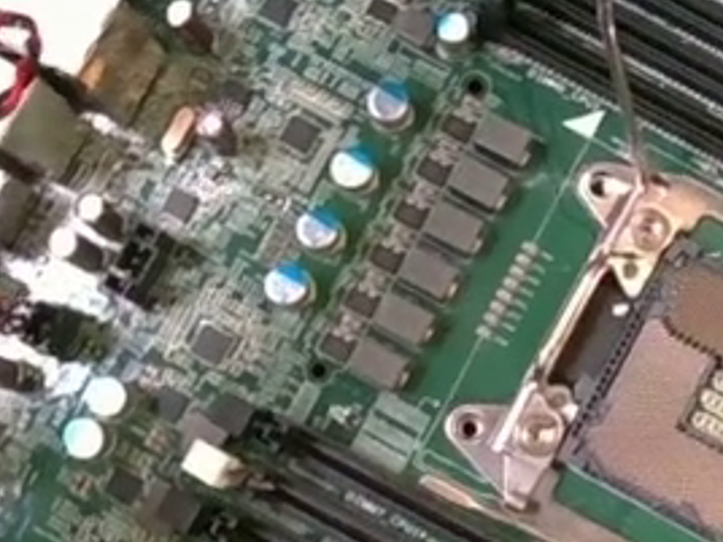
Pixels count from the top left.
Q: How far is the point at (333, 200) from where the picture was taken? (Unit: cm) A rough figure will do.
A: 22 cm.
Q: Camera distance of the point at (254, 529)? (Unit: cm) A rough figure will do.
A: 21 cm.
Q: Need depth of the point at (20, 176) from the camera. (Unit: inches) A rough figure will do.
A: 9 in.
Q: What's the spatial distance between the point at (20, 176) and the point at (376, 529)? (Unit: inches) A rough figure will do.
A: 4 in.
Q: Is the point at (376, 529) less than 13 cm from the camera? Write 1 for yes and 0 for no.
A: 0
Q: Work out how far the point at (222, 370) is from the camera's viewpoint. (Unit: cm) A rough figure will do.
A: 22 cm.
